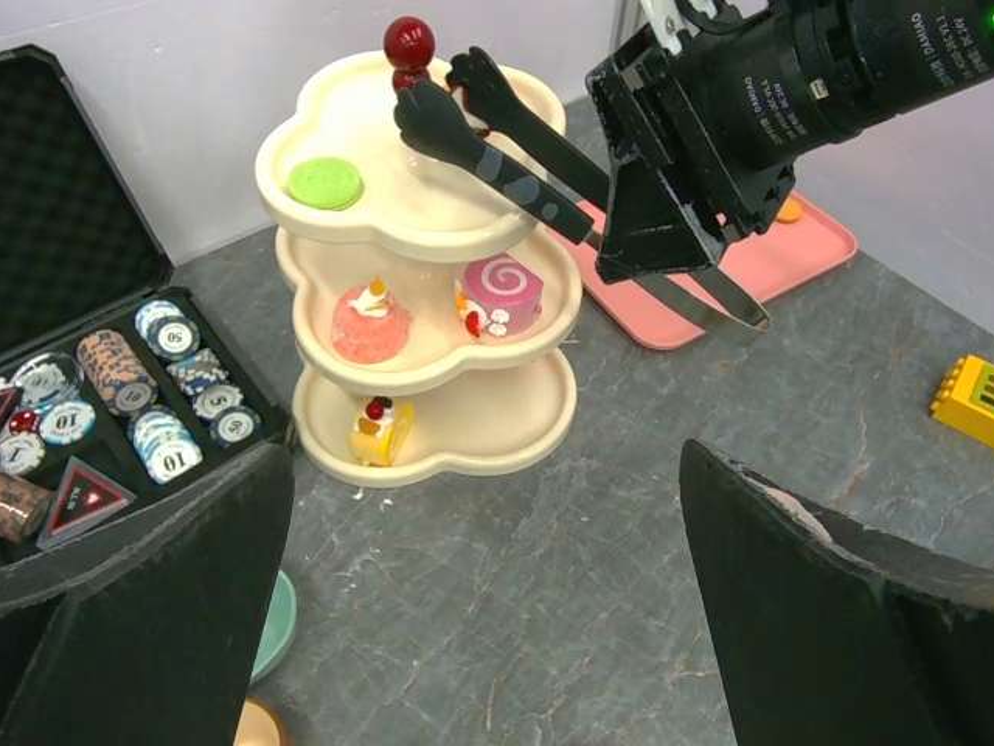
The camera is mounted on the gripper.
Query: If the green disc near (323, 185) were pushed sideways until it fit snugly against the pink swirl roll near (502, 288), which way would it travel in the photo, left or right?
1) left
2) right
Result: 2
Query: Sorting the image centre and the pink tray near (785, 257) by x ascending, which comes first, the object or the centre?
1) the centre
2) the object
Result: 1
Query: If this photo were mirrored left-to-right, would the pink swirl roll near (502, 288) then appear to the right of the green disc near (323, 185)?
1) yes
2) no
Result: 2
